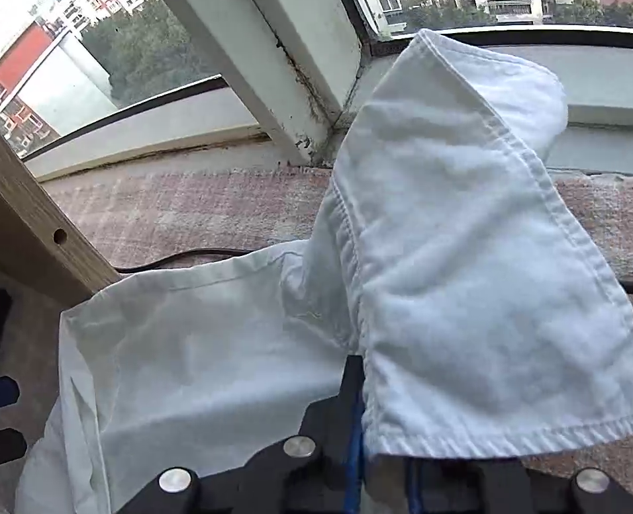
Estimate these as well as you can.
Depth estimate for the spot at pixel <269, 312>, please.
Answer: 15.3 centimetres
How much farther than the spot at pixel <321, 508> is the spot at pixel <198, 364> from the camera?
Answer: 9.4 centimetres
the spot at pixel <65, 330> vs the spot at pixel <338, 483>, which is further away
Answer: the spot at pixel <65, 330>
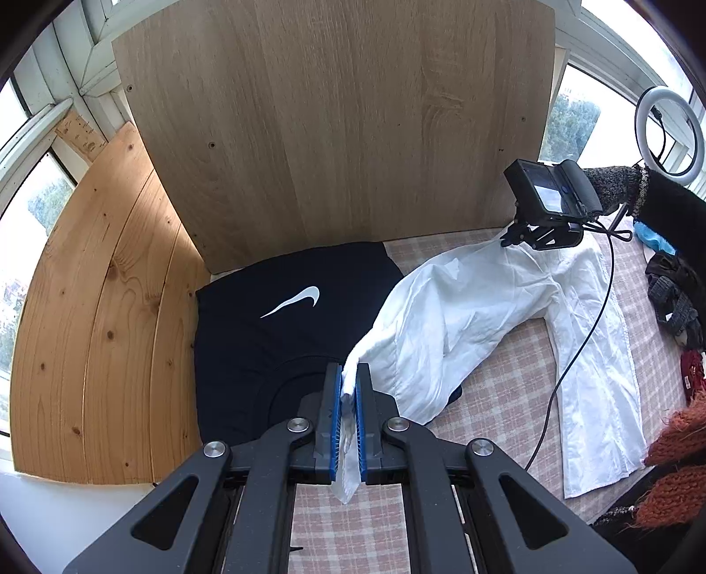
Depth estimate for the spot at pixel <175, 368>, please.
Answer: 29.7 centimetres
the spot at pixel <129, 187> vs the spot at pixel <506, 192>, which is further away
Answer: the spot at pixel <506, 192>
